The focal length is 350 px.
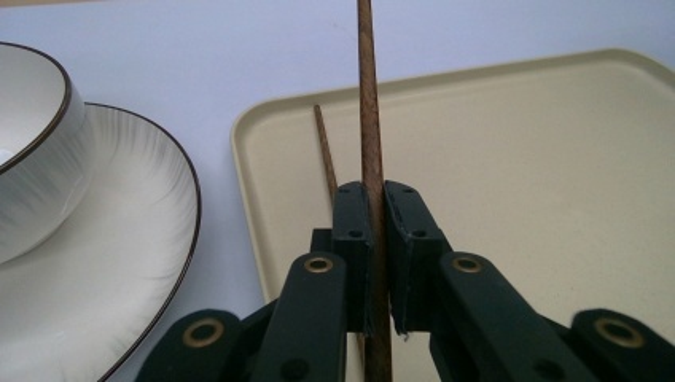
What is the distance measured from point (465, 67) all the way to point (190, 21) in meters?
0.257

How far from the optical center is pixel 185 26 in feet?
1.040

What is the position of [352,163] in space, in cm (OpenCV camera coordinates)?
(1.0, -1.8, 22.4)

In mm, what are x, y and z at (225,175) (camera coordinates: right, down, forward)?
(-69, -9, 212)

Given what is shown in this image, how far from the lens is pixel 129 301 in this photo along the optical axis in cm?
15.6

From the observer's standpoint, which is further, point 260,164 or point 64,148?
point 260,164

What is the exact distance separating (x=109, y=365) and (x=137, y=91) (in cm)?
19.7

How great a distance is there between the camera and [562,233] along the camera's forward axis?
0.662 ft

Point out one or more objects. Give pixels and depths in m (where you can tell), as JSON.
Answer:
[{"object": "white bowl", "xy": [24, 150], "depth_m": 0.122}, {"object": "dark wooden chopstick", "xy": [366, 96]}, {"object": "white plate", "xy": [120, 239], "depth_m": 0.176}]

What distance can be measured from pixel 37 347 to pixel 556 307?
0.783 ft

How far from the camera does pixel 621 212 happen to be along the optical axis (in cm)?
21.4

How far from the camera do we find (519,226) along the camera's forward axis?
7.96 inches

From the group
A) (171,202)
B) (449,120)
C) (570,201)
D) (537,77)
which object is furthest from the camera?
(537,77)

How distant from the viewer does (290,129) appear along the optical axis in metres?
0.238

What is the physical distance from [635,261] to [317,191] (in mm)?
185

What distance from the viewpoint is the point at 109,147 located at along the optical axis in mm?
202

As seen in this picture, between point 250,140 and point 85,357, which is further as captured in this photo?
point 250,140

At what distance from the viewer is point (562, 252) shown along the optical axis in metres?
0.194
